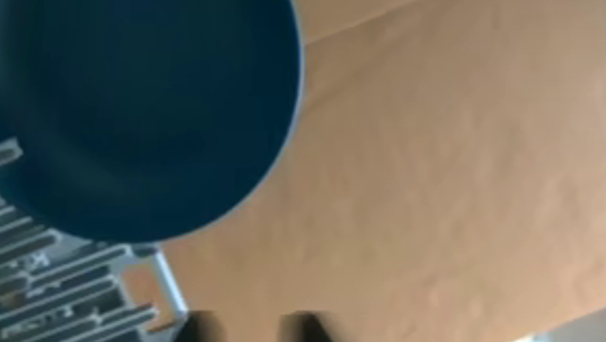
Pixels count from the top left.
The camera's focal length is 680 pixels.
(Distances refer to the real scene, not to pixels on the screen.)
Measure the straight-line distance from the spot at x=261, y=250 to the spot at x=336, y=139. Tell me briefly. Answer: ~14.7 centimeters
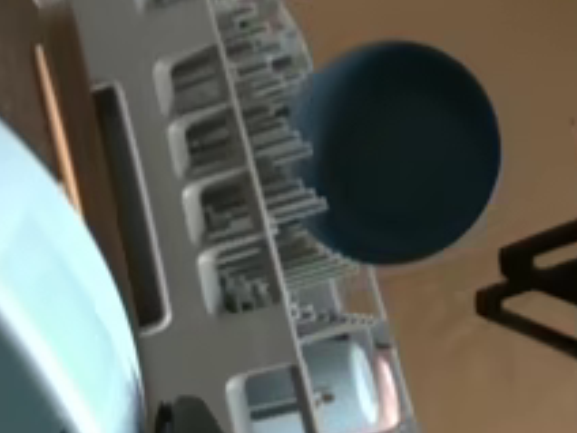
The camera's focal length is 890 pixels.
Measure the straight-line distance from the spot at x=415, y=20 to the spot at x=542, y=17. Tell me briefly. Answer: ~15.2 centimeters
